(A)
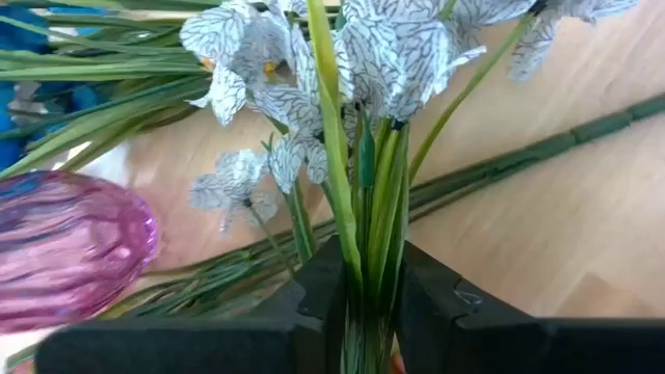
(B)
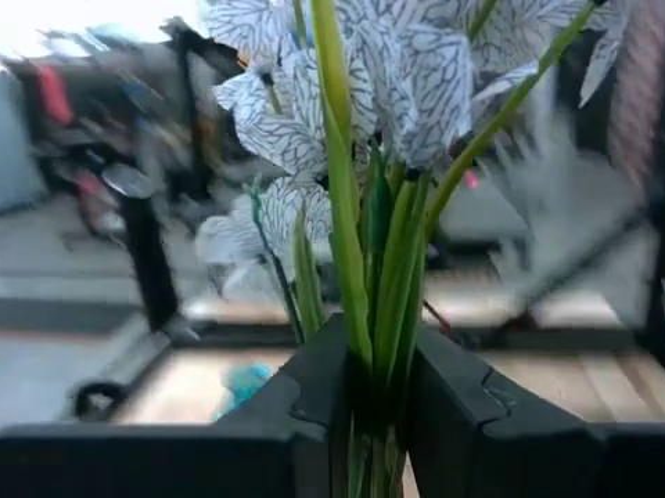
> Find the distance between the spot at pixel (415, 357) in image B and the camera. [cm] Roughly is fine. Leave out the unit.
8
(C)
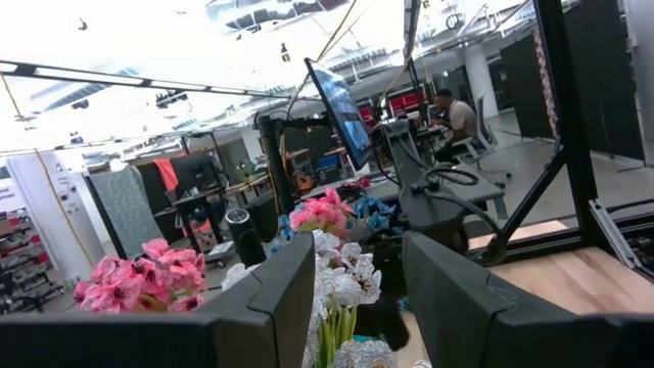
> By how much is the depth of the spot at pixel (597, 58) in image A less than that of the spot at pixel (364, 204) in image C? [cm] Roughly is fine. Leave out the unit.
48
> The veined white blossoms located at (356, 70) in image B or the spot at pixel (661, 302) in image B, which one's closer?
veined white blossoms located at (356, 70) in image B
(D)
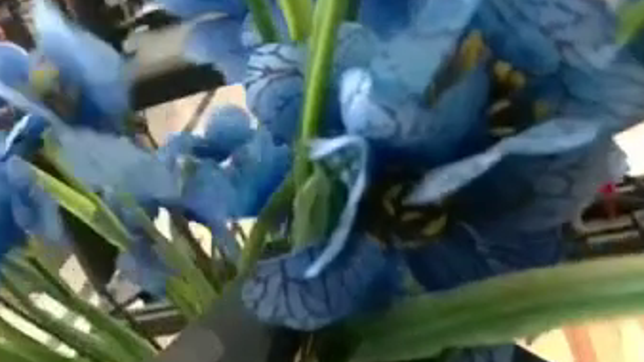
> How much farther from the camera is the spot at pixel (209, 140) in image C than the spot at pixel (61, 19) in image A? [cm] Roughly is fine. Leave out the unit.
500
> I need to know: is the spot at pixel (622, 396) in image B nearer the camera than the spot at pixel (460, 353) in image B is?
no
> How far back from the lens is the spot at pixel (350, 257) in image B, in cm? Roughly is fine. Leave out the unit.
9
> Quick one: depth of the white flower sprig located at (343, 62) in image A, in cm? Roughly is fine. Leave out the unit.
8
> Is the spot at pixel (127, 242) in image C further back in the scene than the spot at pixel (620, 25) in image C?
yes
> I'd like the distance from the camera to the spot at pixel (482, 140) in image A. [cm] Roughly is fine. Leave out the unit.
12
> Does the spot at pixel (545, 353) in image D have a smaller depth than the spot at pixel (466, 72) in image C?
yes
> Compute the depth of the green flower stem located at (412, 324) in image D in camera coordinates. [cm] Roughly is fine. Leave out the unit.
8
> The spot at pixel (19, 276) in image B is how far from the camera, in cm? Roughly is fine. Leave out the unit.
343
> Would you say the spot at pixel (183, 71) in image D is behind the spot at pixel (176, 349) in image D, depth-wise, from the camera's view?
yes
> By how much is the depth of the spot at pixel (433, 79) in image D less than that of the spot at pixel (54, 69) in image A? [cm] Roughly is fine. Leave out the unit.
4
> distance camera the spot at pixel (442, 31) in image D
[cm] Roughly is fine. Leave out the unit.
7
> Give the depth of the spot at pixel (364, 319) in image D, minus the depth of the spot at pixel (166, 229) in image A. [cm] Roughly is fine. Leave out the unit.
-7
